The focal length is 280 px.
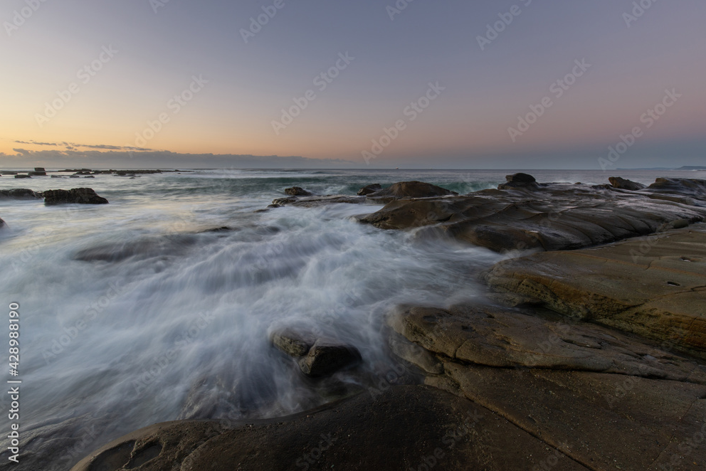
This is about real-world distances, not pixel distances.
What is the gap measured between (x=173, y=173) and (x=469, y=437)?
6424 cm

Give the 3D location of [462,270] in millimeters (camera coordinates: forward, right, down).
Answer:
(6436, 2470, 781)

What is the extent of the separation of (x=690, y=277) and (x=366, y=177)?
4326cm

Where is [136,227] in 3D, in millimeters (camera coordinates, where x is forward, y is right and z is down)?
(9741, -7416, -281)

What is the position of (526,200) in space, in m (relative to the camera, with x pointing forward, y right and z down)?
(11.26, 6.86, -1.40)

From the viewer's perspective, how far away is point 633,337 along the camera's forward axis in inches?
143

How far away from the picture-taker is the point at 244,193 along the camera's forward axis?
24.7 meters

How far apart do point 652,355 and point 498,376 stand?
180 centimetres

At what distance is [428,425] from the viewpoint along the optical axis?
7.85 ft

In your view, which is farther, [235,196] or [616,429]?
[235,196]

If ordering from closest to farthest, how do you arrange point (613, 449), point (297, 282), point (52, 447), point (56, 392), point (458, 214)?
point (613, 449) < point (52, 447) < point (56, 392) < point (297, 282) < point (458, 214)

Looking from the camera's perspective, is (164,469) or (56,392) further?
(56,392)

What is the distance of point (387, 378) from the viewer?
10.8 feet

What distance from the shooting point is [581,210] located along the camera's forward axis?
8971mm

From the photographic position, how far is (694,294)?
12.0ft

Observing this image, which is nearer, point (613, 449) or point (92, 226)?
point (613, 449)

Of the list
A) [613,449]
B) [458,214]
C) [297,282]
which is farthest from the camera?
[458,214]

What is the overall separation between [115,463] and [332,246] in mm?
6969

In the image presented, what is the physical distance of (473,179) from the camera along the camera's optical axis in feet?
141

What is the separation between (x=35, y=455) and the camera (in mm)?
2458

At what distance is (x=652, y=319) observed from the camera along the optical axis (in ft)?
11.8

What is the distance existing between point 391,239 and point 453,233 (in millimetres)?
1914

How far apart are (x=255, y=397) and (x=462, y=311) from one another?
3.00m
